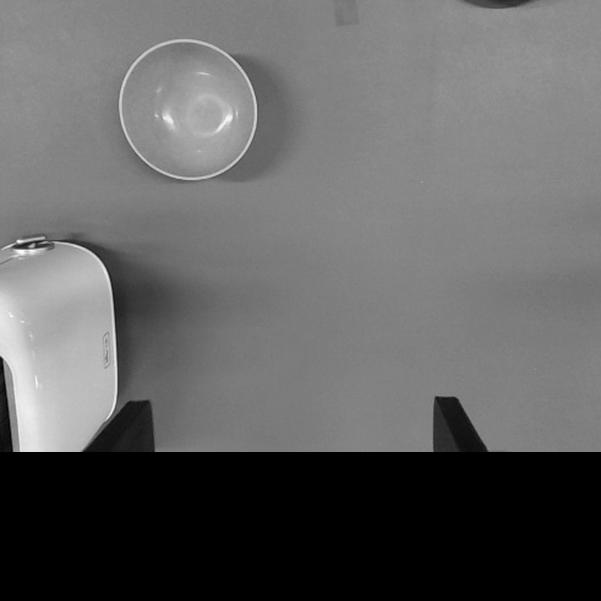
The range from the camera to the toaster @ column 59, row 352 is 448 mm.
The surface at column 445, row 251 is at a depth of 546 mm.
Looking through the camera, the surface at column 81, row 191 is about 547 mm away.
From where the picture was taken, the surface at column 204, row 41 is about 512 mm away.
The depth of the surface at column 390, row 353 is 572 mm.
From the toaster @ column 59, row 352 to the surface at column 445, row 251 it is 413 mm.
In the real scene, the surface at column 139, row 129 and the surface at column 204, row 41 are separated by 119 mm, point to point.
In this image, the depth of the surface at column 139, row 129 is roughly 491 mm.
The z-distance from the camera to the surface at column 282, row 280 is 560 mm.
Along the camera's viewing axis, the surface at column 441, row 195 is 533 mm out.
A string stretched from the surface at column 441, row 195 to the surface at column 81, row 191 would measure 408 mm.
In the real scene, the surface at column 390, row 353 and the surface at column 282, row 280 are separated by 159 mm, point to point.
